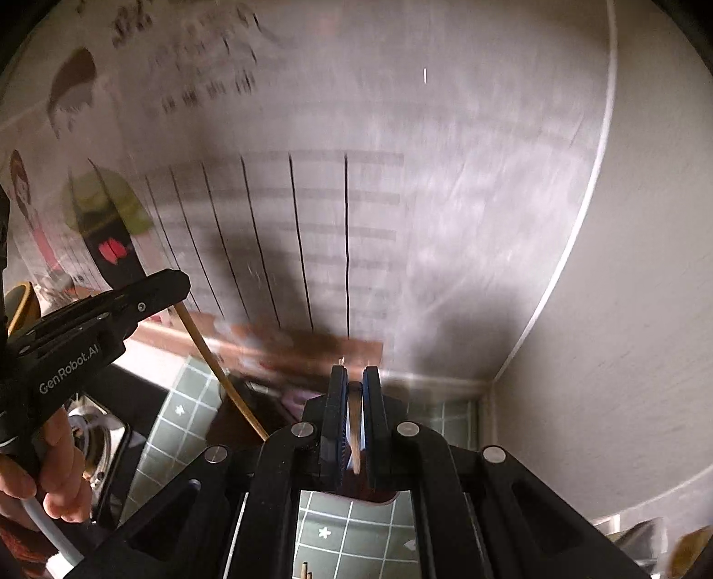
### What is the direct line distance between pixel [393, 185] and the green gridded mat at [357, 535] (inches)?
roughly 13.9in

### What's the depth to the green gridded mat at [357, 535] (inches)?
Its depth is about 9.0in.

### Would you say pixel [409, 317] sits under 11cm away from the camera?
no

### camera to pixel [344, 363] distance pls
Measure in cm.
33.3cm or so.

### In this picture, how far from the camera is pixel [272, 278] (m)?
Roughly 0.268m.

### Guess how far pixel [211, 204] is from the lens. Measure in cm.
22.0cm from the camera.

